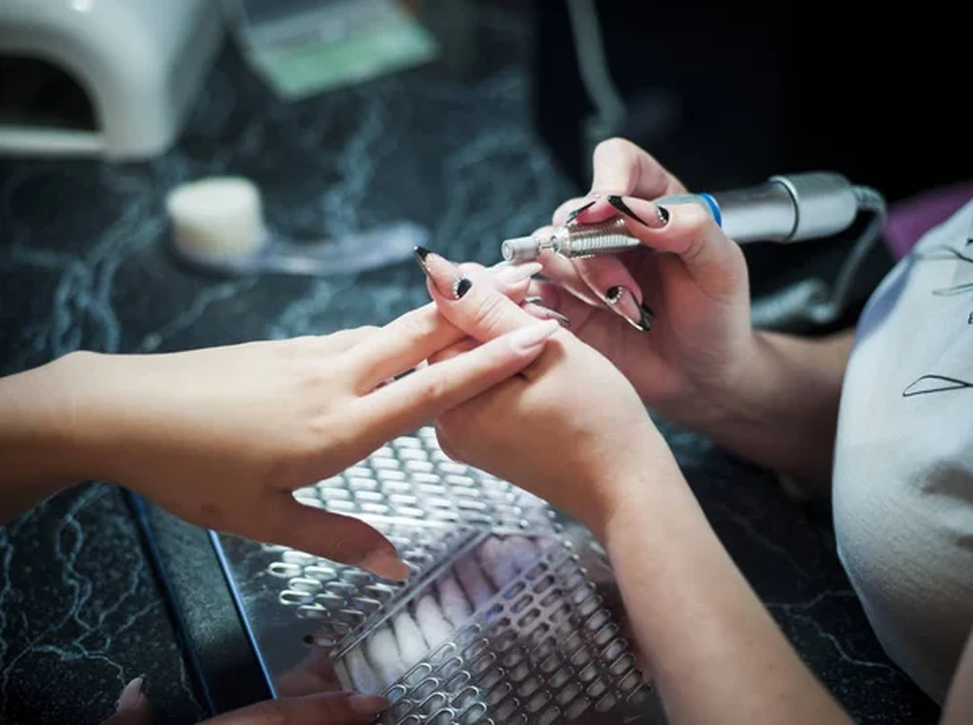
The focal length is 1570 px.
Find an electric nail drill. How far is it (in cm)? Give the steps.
Location: (728, 211)
Edge pixels: (501, 250), (878, 195)
Apparent span = √((878 − 501)² + (250 − 195)²) = 381 px
True span ≈ 14.0 cm
Distance = focal length × true span / apparent span = 1570 × 14.0 / 381 = 57.7 cm
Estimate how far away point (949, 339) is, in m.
0.54
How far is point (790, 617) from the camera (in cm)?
56.6
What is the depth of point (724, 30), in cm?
74.4
